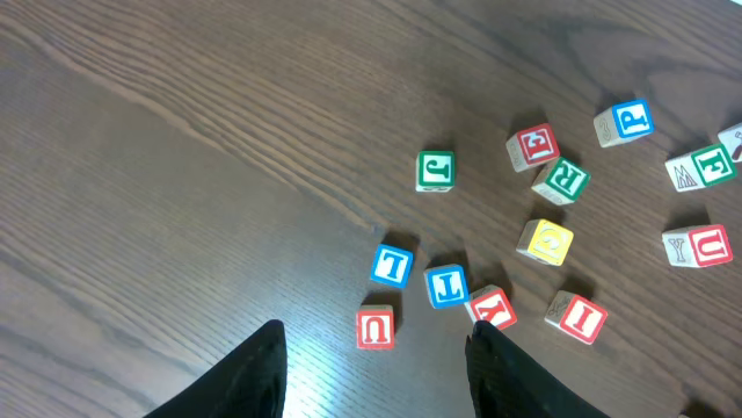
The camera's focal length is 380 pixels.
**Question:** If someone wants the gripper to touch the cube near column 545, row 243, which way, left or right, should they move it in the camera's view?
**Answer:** Right

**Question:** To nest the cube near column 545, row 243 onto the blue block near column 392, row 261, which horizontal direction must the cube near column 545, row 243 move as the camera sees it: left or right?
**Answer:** Left

